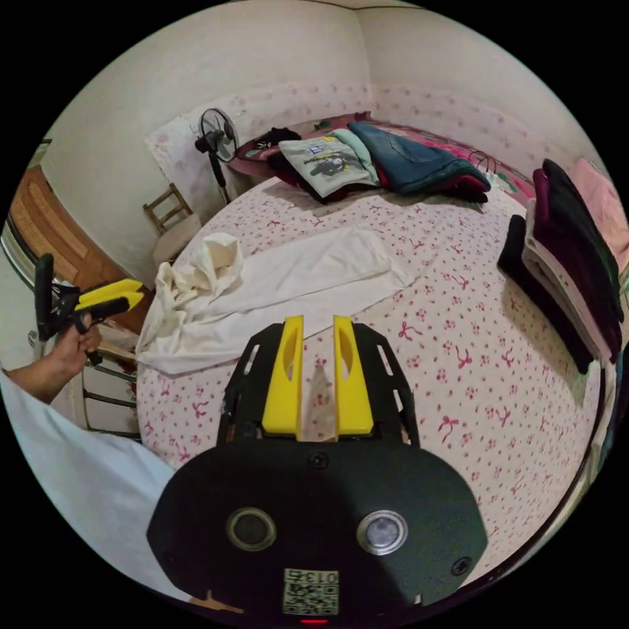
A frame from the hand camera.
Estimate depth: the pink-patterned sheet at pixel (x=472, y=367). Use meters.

The depth is 0.185 meters.

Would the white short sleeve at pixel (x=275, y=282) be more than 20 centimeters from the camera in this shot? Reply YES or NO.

YES.

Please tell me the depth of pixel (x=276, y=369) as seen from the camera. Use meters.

It's roughly 0.081 meters from the lens.

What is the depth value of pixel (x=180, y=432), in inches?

Pixel (x=180, y=432) sits about 7.8 inches away.

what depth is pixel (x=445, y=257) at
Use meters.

Roughly 0.264 meters.

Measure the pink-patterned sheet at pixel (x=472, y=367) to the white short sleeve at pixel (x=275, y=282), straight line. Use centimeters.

Best guess: 31.7 centimeters.

